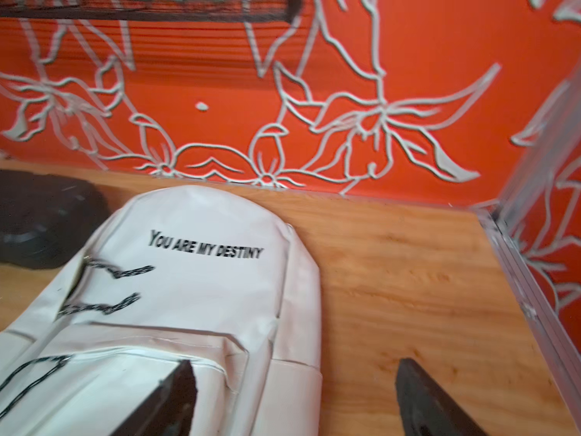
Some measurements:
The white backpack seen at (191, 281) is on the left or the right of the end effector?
Left.
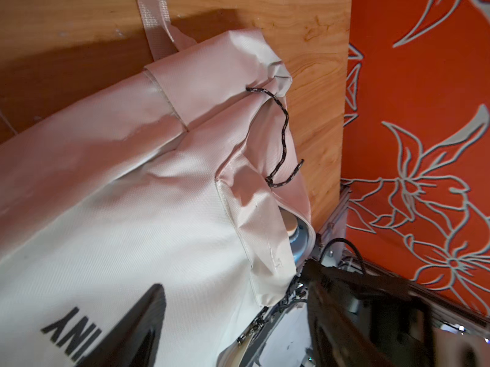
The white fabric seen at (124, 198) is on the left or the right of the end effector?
Left.
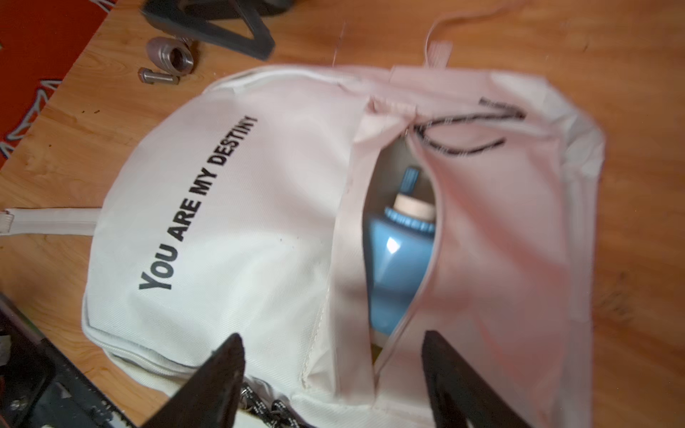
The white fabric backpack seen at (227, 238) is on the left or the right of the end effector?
Left.
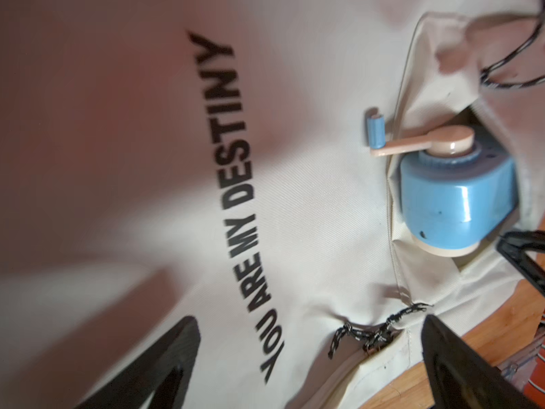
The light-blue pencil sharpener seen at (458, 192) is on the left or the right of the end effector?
Right.
